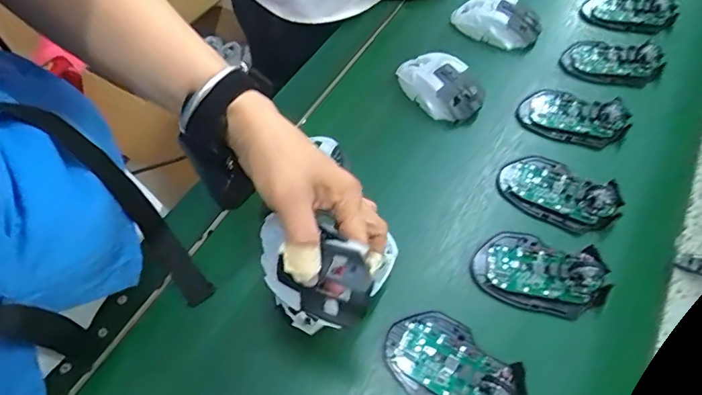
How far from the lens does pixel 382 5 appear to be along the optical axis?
2.238 ft

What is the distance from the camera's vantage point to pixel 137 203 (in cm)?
38.8

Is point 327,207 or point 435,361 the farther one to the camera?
point 435,361

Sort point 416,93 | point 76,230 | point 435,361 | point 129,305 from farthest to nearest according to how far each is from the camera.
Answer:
point 416,93, point 129,305, point 435,361, point 76,230

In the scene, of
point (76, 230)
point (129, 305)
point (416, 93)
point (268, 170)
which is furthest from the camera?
point (416, 93)

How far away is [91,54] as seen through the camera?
1.036 feet

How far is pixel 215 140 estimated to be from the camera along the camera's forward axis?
1.030 ft

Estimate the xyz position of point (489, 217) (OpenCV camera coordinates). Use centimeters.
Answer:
(13.9, 2.0, 46.3)

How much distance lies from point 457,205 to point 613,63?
0.294 meters

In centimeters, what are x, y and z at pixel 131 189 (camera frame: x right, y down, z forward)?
(-18.0, -0.7, 37.9)

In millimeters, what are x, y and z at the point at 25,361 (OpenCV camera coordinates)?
(-212, 107, 301)

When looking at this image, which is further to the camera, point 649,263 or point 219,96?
point 649,263

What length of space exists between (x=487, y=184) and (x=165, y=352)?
35.7 cm

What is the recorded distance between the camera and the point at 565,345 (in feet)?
1.313

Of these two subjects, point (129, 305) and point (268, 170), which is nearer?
point (268, 170)

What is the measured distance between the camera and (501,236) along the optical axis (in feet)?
1.468

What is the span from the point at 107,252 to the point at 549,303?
1.209 feet

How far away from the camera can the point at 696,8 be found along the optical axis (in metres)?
0.632

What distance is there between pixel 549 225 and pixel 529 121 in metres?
0.137

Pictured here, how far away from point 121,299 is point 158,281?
36 mm

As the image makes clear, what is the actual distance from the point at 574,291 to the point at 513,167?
14.3cm

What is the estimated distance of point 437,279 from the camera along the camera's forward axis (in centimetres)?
43.3

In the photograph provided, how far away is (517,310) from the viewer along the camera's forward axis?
0.413m
